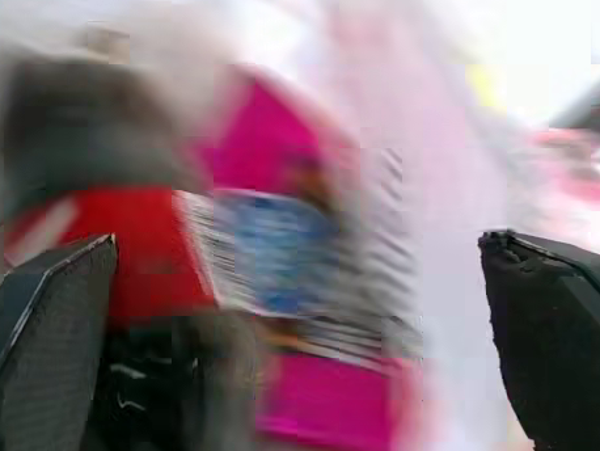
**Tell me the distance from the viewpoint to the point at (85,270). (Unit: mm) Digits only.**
84

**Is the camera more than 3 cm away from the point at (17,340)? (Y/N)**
Y

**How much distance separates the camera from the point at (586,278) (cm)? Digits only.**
7.8

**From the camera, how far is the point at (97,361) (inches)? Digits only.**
3.4

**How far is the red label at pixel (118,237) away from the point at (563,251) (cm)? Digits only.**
8.0

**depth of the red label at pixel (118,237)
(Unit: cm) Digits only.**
10.2

